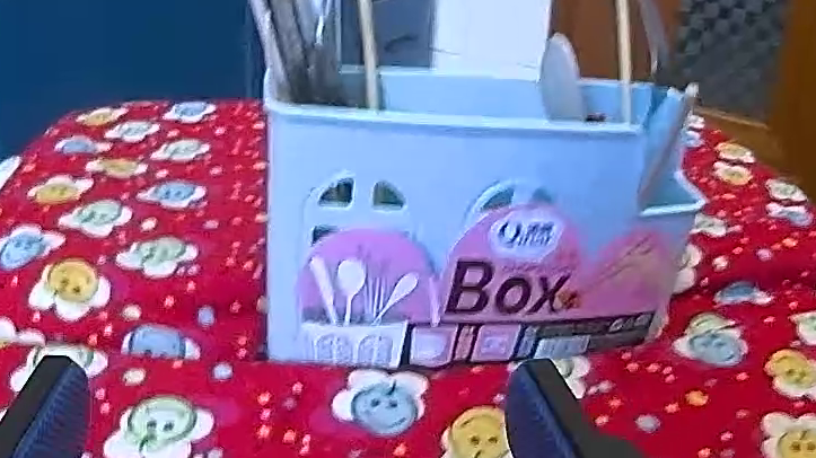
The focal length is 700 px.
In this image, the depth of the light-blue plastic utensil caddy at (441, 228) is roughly 25.9 centimeters.
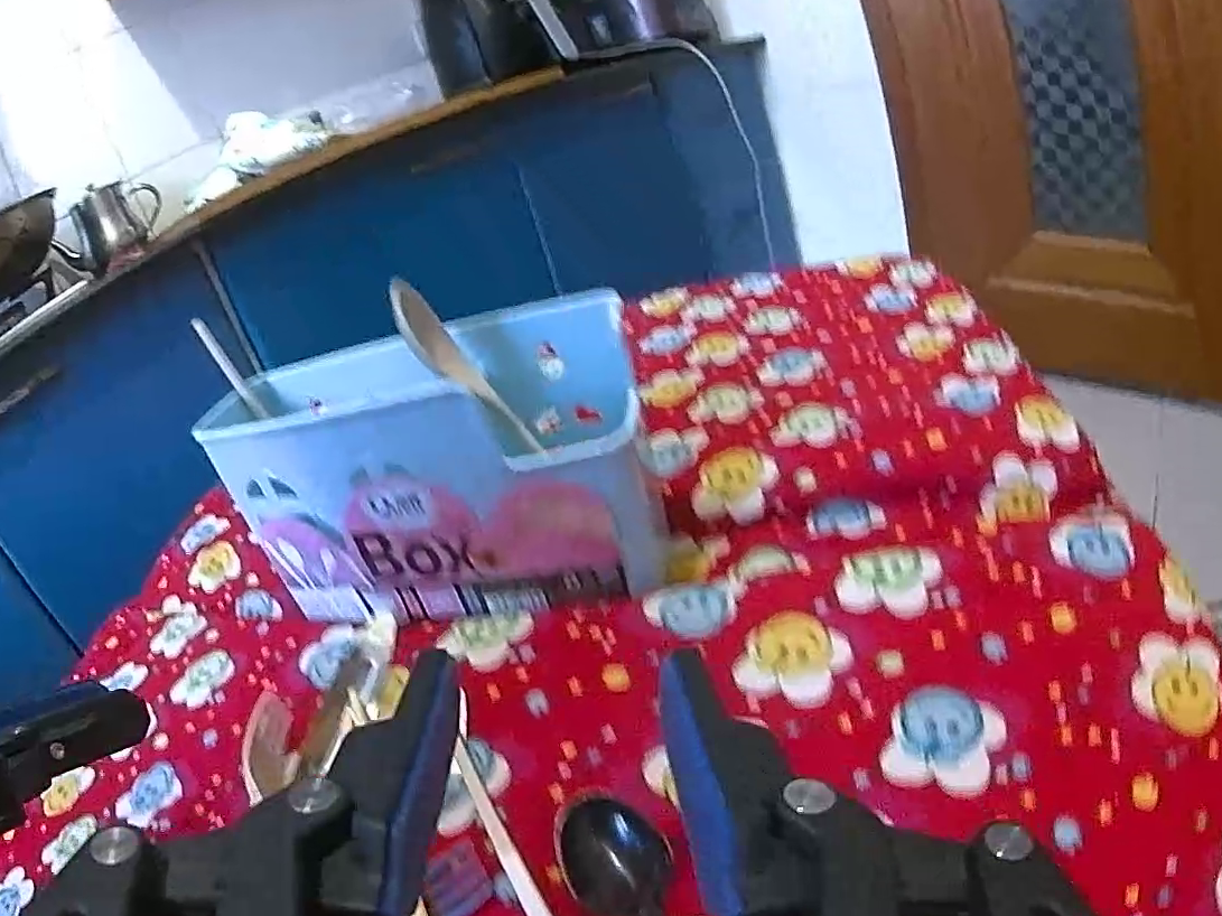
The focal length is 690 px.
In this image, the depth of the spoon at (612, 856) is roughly 17.0 centimeters.
